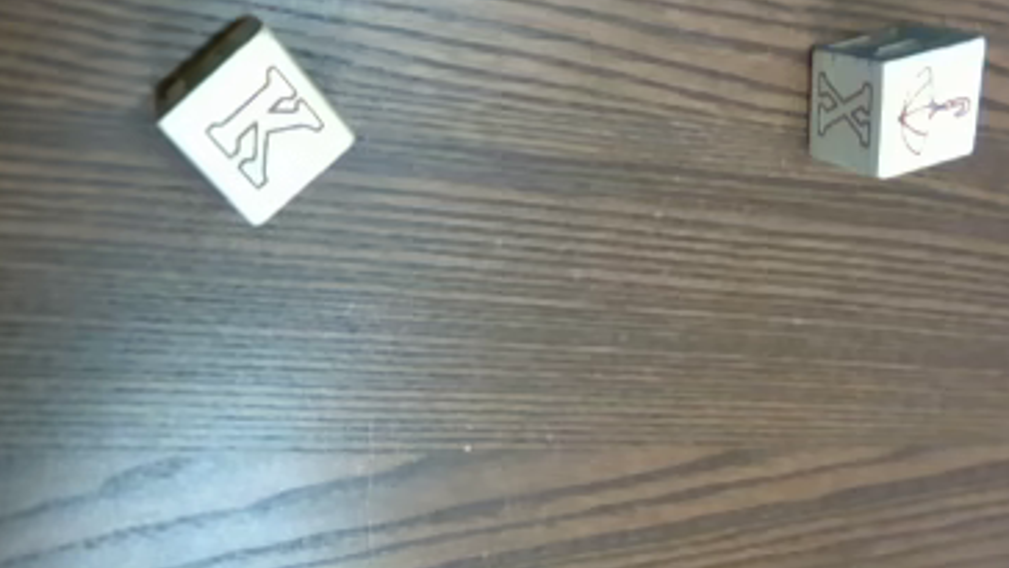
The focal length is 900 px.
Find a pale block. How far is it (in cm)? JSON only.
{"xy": [896, 78], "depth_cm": 22.2}
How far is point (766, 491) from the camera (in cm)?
31.0
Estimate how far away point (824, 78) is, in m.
0.24
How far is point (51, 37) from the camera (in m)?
0.20
